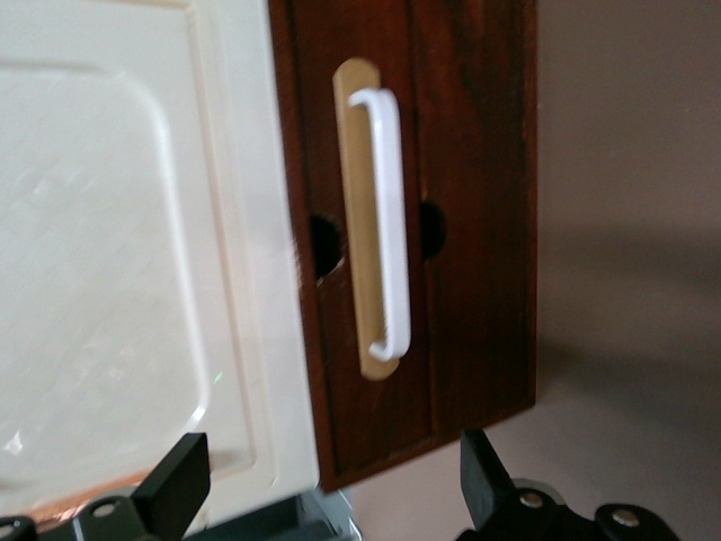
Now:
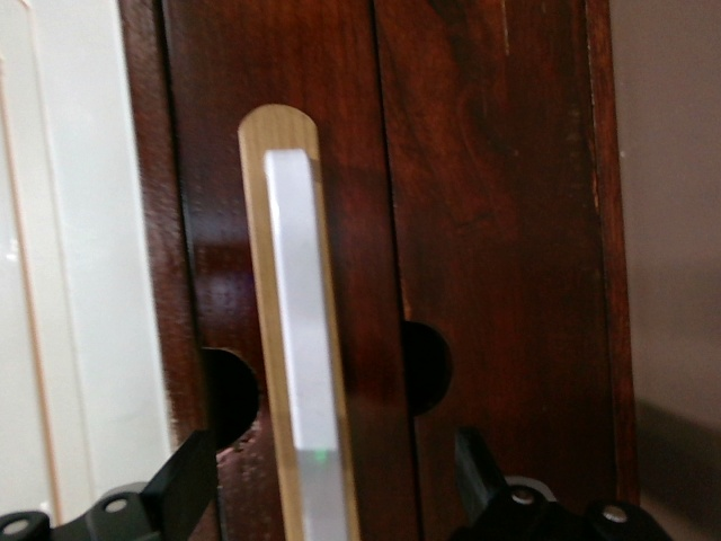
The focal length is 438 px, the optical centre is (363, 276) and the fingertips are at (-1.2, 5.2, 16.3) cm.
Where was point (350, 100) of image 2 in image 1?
[396, 59]
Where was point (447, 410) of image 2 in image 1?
[443, 257]
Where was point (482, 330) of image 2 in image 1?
[462, 210]
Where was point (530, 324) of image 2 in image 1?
[487, 207]
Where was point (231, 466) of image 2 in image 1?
[325, 287]
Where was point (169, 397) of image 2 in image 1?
[292, 244]
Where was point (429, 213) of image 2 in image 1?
[437, 135]
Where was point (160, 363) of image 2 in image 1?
[288, 222]
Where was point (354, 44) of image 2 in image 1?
[399, 21]
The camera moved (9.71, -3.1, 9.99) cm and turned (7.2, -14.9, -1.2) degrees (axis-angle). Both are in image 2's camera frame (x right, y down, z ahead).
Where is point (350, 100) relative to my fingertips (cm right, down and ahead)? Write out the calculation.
In image 1: (396, 59)
Lens distortion: small
Without the rotation = (396, 59) rotated by (-7.2, 14.9, 1.2) degrees = (515, 116)
Disparity in x = 515 - 350 = 165 px
Pixels from centre = 515 - 363 = 152 px
Depth = (focal length × move right - pixels from centre × move ahead) / disparity = (438 × 9.71 - 152 × 9.99) / 165 = (4252.98 - 1518.48) / 165 = 2734.5 / 165 = 16.6 cm
Right of the camera = (x - centre x) × depth / focal length = (350 - 363) × 16.6 / 438 = -0.5 cm
Down from the camera = (y - centre y) × depth / focal length = (100 - 276) × 16.6 / 438 = -6.7 cm
From the fingertips = (right, down, depth) - fingertips = (-0.5, -6.7, 16.6) - (-1.2, 5.2, 16.3) = (0.7, -11.9, 0.3) cm
Between the fingers? no
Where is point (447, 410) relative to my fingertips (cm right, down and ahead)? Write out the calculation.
In image 1: (443, 257)
Lens distortion: small
Without the rotation = (443, 257) rotated by (-7.2, 14.9, 1.2) degrees = (570, 316)
Disparity in x = 570 - 447 = 123 px
Pixels from centre = 570 - 363 = 207 px
Depth = (focal length × move right - pixels from centre × move ahead) / disparity = (438 × 9.71 - 207 × 9.99) / 123 = (4252.98 - 2067.93) / 123 = 2185.05 / 123 = 17.8 cm
Right of the camera = (x - centre x) × depth / focal length = (447 - 363) × 17.8 / 438 = 3.4 cm
Down from the camera = (y - centre y) × depth / focal length = (410 - 276) × 17.8 / 438 = 5.4 cm
From the fingertips = (right, down, depth) - fingertips = (3.4, 5.4, 17.8) - (-1.2, 5.2, 16.3) = (4.6, 0.2, 1.5) cm
Between the fingers? maybe
